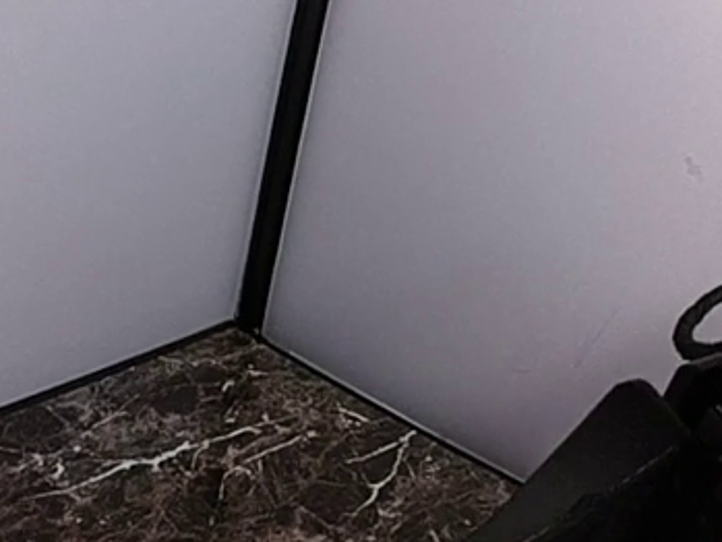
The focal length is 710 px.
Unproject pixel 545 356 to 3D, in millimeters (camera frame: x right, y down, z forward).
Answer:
(220, 103, 826)

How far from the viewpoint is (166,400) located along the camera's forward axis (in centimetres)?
78.3

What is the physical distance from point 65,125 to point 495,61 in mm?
475

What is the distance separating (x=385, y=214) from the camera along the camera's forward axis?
90.9 cm

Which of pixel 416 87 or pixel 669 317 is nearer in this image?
pixel 669 317

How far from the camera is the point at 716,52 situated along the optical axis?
0.637 metres

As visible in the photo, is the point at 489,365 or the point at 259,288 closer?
the point at 489,365

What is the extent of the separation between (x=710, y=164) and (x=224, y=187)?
0.591 metres

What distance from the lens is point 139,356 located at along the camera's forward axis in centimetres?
85.8

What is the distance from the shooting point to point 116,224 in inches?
30.24

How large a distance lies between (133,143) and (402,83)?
1.092 ft

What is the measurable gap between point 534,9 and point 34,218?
58.0 cm

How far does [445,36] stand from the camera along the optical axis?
2.642 feet

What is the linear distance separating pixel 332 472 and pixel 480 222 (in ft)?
1.105

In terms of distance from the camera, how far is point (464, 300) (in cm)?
87.1

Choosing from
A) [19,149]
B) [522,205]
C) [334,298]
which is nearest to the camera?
[19,149]

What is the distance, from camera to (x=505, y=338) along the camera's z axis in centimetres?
85.2

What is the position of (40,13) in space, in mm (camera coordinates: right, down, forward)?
(-294, -235, 576)

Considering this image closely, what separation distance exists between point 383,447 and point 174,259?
0.348m

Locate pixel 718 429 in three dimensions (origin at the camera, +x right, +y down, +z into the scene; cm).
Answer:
(8.0, 3.6, 14.3)

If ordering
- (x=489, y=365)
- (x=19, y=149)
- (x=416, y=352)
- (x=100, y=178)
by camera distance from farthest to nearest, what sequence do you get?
(x=416, y=352) → (x=489, y=365) → (x=100, y=178) → (x=19, y=149)

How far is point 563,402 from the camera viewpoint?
83.4 centimetres

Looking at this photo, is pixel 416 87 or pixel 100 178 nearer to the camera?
pixel 100 178
